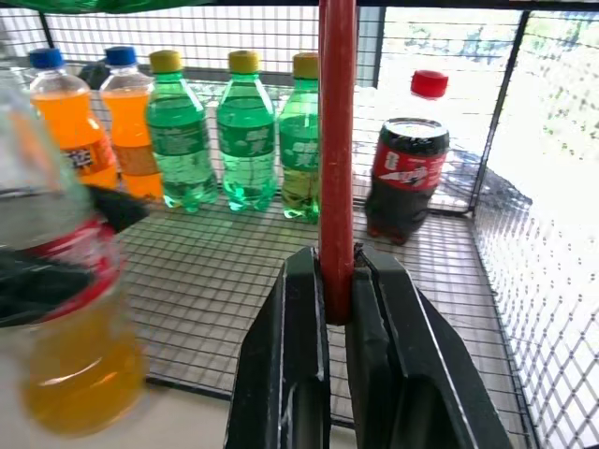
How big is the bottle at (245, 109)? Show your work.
Actual span ~ 15.3 cm
Endpoints: (243, 50), (249, 206)
Apparent span = sqrt((249 - 243)**2 + (206 - 50)**2) = 156 px
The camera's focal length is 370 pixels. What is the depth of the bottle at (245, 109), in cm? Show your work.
Distance from the camera = focal length * actual span / apparent span = 370 * 15.3 / 156 = 36.3 cm
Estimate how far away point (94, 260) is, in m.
0.164
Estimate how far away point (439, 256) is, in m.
0.343
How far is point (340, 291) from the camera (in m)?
0.080
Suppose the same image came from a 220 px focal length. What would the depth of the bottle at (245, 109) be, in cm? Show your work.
Distance from the camera = focal length * actual span / apparent span = 220 * 15.3 / 156 = 21.6 cm
